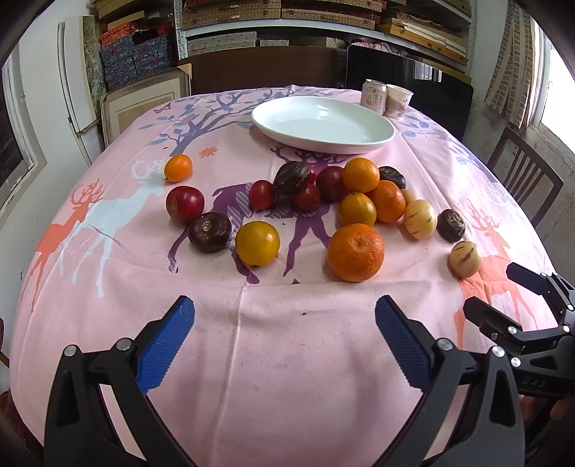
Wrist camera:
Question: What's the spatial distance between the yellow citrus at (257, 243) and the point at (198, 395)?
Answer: Roughly 124 mm in a straight line.

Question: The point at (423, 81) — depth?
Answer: Maybe 1621 mm.

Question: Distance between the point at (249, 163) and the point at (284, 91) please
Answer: approx 411 mm

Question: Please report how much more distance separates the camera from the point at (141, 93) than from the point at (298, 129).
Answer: Around 514 mm deeper.

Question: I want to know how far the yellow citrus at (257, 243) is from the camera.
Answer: Looks like 170 mm.

